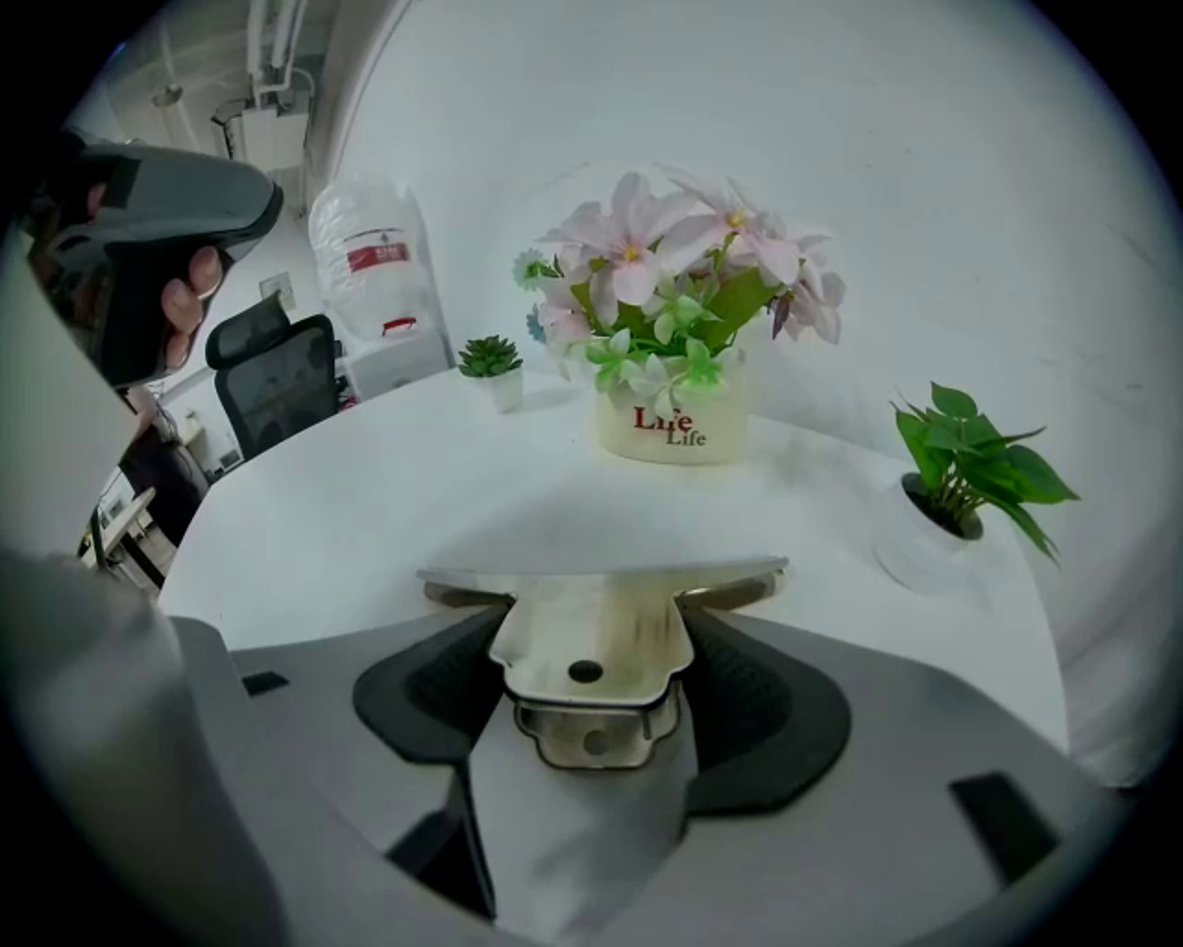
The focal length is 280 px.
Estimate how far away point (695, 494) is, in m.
0.18
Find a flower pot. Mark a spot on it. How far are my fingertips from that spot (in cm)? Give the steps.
Where the fingertips would meet: at (575, 602), depth ≈ 10.7 cm
Flower pot: at (708, 426), depth ≈ 18.1 cm
Ahead = object depth − fingertip depth = 18.1 − 10.7 = 7.4 cm
Right of the fingertips ≈ 8.6 cm
Down from the fingertips ≈ -8.4 cm
Straight-line distance = √(ahead² + right² + down²) = √(7.4² + 8.6² + (-8.4)²) = 14.1 cm
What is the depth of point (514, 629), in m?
0.09
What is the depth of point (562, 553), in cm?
14.7
